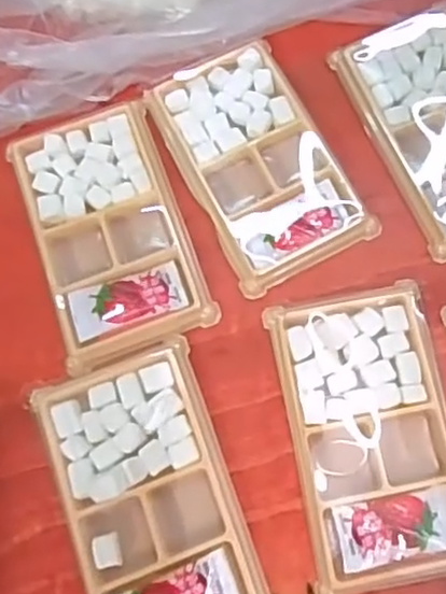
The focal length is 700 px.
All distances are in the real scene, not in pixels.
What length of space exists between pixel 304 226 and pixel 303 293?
35 millimetres

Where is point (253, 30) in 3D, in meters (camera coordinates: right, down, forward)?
(0.017, -0.151, 0.382)

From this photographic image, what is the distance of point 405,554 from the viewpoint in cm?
32.5

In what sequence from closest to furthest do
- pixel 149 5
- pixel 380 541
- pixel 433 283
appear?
pixel 380 541, pixel 433 283, pixel 149 5

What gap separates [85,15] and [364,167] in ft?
0.631

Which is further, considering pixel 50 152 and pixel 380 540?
pixel 50 152

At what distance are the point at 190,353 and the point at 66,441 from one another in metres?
0.072

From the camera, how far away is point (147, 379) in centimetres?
35.8

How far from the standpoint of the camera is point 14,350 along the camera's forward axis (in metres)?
0.379

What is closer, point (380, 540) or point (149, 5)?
point (380, 540)

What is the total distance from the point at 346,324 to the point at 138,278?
110mm

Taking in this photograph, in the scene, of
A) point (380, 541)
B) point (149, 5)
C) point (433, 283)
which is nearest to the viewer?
point (380, 541)

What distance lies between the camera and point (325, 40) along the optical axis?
400 mm

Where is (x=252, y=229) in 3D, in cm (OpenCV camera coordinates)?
(1.5, -3.5, 36.2)

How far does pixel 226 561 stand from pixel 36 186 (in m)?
0.214

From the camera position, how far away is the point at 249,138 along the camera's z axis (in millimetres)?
381

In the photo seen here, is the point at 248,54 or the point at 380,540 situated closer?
the point at 380,540

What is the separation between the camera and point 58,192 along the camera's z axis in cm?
38.3

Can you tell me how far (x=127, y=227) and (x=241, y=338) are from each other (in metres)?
0.086

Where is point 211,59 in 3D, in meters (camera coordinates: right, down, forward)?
(-0.007, -0.138, 0.397)

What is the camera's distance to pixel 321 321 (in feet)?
1.163

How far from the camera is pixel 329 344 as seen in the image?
1.153ft

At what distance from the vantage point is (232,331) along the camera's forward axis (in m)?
0.367
